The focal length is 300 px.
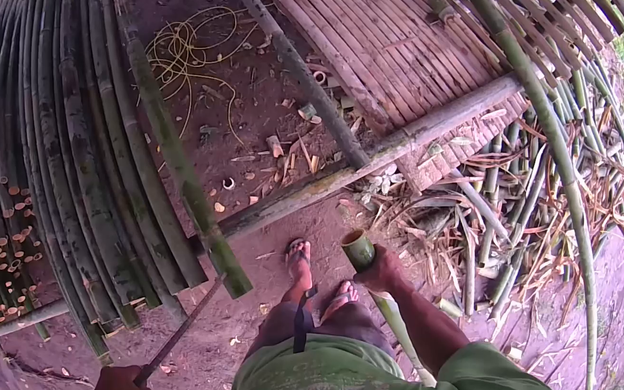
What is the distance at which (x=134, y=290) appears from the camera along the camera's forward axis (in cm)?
60.0

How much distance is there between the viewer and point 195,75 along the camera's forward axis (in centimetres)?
135.4

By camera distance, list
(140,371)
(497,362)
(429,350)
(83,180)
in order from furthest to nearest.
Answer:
(83,180), (429,350), (140,371), (497,362)

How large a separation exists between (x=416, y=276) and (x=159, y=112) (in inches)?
47.75

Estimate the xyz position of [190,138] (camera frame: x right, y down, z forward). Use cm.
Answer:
(-57.8, -26.6, 130.2)

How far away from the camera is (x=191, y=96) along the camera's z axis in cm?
134.0

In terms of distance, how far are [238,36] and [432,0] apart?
1036 mm

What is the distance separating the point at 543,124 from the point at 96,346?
1.430 metres

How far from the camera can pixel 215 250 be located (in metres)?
0.640

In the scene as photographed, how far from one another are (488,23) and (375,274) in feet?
2.340

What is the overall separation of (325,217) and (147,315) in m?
0.987

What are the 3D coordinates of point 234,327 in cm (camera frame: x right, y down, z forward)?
(-34.8, 61.5, 122.0)

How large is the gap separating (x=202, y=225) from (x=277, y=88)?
35.35 inches

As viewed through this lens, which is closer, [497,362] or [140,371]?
[497,362]

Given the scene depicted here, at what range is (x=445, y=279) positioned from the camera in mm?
1254

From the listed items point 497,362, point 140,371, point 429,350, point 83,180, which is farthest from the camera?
point 83,180

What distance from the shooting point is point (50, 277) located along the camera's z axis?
3.760ft

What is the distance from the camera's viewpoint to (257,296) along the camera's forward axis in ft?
4.121

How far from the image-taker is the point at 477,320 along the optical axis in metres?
1.212

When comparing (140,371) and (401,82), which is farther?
(401,82)

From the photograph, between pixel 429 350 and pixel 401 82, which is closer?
pixel 429 350

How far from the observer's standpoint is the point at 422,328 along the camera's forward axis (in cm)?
44.3

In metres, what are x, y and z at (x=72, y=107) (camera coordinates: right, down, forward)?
(-0.734, -0.251, 0.647)
